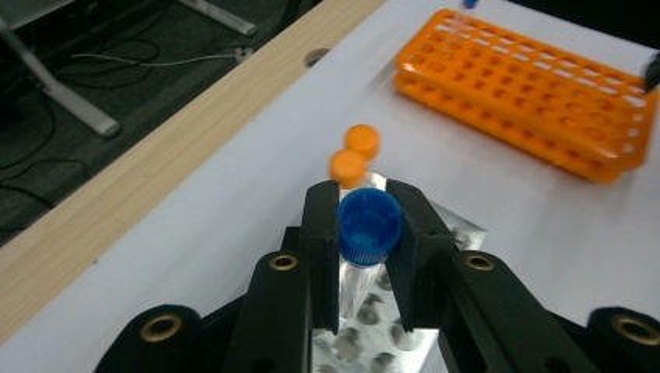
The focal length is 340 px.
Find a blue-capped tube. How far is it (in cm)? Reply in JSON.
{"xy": [369, 227], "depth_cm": 9.4}
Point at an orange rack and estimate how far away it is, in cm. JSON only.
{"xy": [528, 89], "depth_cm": 33.7}
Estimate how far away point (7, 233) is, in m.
1.023
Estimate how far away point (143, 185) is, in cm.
34.9
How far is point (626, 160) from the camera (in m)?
0.289
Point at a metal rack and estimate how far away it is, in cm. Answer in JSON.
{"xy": [389, 333], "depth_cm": 19.0}
